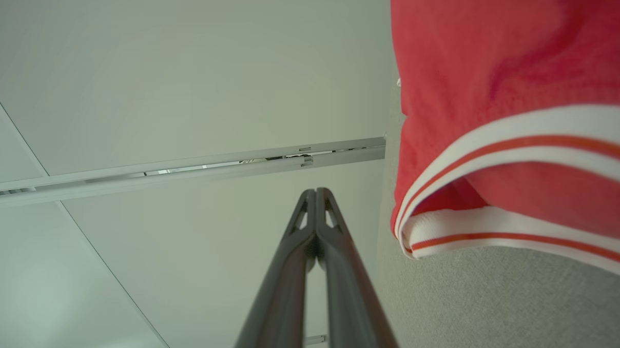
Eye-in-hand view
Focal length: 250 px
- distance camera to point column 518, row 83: 88 millimeters.
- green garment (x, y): Green garment not visible.
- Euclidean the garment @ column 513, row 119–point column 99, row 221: 1047 millimeters.
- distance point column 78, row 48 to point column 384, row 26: 713 millimeters.
